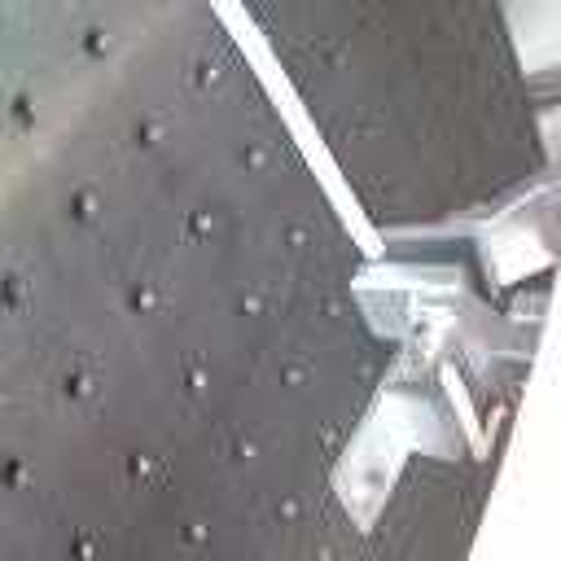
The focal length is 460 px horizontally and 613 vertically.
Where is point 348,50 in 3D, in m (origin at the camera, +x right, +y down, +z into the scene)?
(0.028, -0.067, 0.170)

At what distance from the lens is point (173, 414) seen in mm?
127

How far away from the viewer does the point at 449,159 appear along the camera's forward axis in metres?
0.210

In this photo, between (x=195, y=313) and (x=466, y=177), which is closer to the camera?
(x=195, y=313)

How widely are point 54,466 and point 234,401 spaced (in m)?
0.056

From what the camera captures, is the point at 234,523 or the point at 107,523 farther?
the point at 234,523

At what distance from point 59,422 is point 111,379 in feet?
0.055

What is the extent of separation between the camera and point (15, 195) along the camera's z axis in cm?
10.2

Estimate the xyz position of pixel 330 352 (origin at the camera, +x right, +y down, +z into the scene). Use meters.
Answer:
(0.019, 0.020, 0.163)

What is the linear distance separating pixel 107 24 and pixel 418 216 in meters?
0.138

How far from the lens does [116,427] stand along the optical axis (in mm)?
117

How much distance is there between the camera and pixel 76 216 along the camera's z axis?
0.368 ft

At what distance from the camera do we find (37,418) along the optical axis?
105mm

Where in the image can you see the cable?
(295,142)

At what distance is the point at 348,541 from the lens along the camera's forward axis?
0.168 meters

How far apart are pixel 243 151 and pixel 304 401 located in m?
0.066

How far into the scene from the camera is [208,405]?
134 millimetres

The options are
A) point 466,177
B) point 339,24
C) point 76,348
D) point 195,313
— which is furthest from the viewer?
point 466,177
